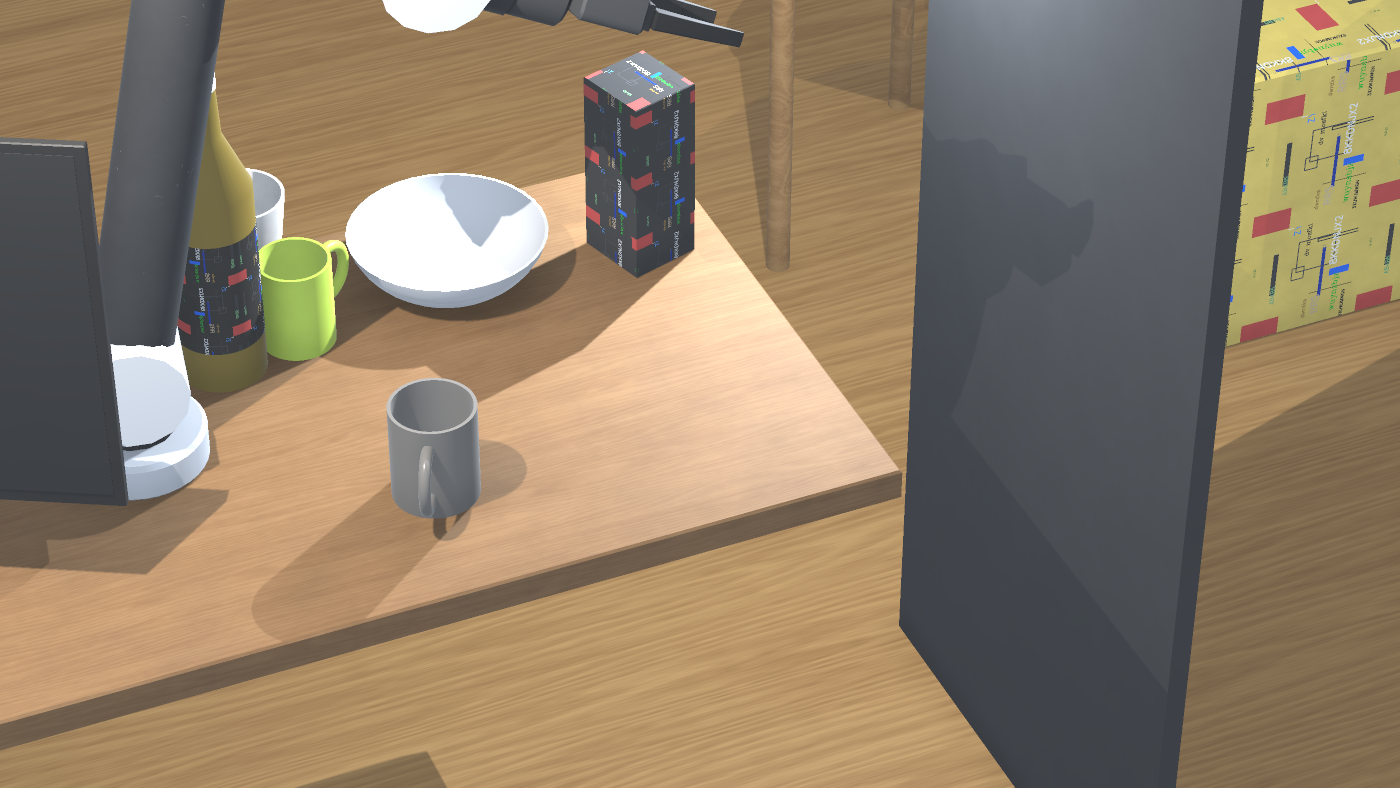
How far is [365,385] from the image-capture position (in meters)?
3.219

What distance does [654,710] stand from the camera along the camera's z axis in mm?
3910

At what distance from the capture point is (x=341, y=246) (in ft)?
10.717

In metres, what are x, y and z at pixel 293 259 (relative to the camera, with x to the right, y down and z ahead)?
(-0.349, -0.116, 3.256)

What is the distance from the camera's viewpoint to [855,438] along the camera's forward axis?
3165 mm

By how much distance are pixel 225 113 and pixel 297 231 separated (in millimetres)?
278

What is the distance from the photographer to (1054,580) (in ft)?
11.804

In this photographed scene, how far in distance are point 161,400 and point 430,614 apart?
281 mm

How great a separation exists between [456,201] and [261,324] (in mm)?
263

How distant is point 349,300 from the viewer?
331.4 cm

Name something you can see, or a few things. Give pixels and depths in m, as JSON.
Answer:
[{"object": "bowl", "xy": [447, 238], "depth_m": 3.376}, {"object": "box", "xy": [639, 163], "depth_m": 3.268}]

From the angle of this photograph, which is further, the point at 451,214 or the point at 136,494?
the point at 451,214

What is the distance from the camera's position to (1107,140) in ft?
10.677

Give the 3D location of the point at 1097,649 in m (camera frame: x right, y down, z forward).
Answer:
(0.372, 0.239, 3.544)

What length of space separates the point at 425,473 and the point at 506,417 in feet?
0.605

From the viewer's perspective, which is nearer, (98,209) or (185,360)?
(185,360)

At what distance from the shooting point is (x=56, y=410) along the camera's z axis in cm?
291.1

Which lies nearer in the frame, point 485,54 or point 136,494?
point 136,494
